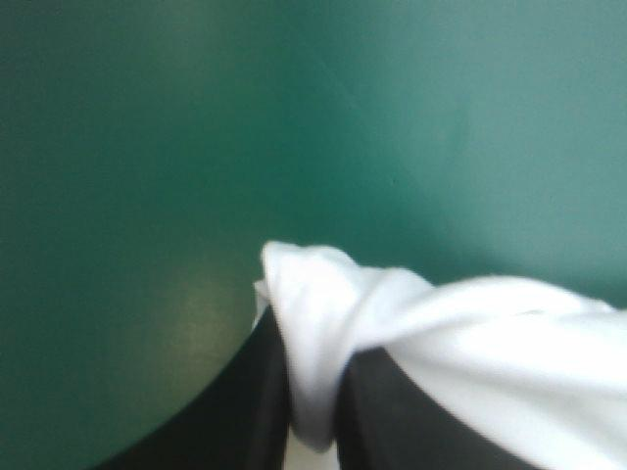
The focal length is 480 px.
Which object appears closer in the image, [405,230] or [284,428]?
[284,428]

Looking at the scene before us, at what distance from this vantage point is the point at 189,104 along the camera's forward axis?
6.91 inches

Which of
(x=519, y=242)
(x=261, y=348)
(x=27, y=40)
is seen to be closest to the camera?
(x=261, y=348)

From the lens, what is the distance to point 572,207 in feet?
0.482

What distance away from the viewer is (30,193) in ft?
0.629

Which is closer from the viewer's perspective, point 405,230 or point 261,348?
point 261,348

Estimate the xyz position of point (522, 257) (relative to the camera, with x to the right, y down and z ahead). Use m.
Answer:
(0.066, 0.014, 0.150)

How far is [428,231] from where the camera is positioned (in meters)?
0.156

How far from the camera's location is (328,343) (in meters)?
0.098

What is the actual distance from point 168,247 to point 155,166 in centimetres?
3.0

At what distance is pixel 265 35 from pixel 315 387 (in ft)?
0.401

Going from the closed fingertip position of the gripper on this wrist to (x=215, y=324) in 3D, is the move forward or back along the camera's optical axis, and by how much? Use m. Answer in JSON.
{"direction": "forward", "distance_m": 0.054}

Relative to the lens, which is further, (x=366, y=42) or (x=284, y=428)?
(x=366, y=42)

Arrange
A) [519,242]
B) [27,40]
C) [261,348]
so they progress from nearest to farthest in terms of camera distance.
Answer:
1. [261,348]
2. [519,242]
3. [27,40]

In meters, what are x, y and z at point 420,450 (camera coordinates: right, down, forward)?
(0.014, 0.030, 0.062)

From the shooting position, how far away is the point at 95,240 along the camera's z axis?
18.5 cm

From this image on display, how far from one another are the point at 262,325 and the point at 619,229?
11.1 centimetres

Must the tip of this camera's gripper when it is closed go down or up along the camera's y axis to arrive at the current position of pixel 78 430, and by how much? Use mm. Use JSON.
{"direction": "down", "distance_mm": 53}

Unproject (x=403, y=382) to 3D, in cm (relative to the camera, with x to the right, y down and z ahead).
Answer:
(1.6, 2.9, 8.2)

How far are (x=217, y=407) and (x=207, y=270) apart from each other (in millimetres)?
105

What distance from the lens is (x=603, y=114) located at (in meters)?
0.145

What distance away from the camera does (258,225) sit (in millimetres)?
170

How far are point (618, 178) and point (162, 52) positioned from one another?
0.156 metres

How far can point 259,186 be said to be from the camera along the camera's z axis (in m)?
0.170

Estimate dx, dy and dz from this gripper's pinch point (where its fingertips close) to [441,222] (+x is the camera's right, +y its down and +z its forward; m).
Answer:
(0.041, -0.028, 0.035)

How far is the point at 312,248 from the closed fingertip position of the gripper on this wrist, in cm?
4.4
